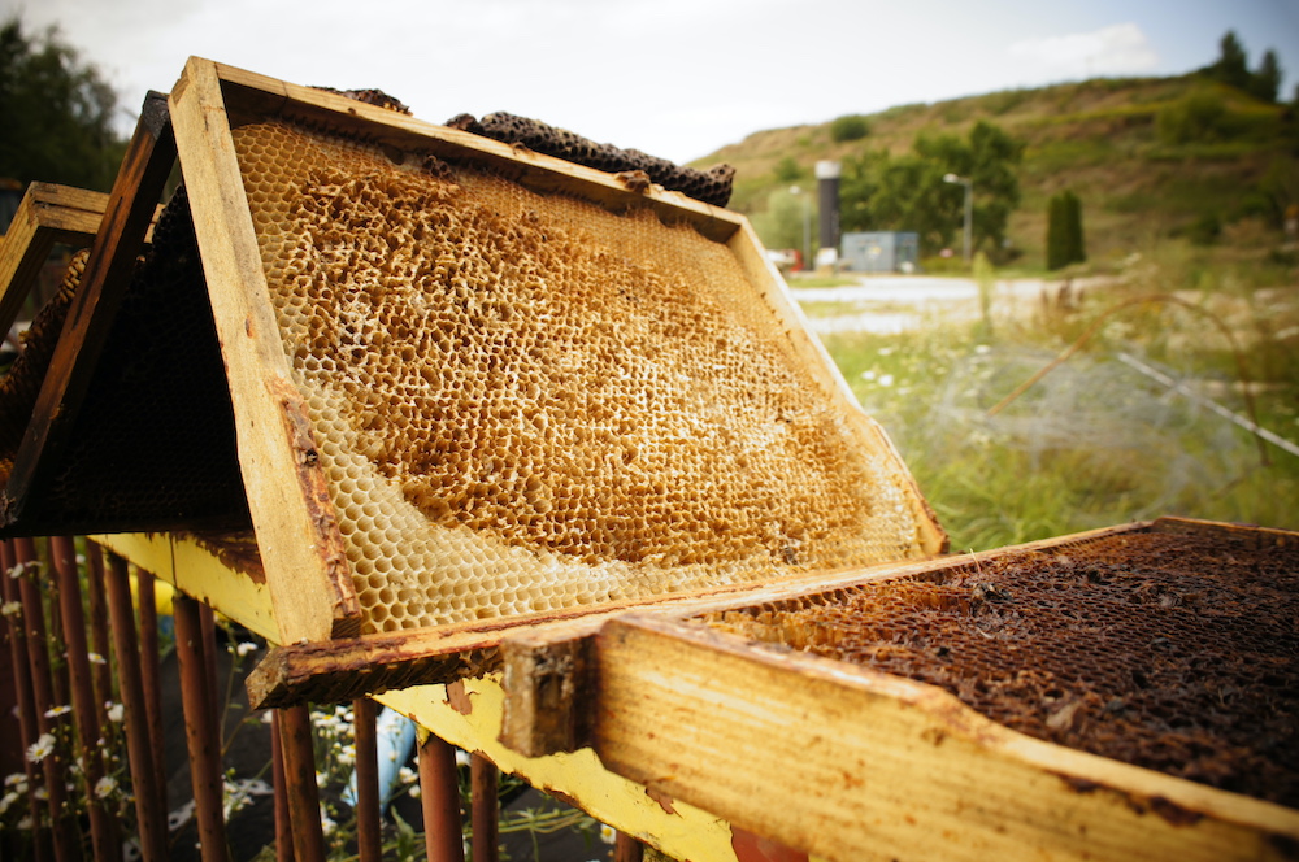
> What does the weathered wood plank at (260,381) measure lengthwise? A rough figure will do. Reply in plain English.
It's 28 centimetres long.
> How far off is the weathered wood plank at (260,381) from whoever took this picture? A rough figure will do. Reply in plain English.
41 centimetres.
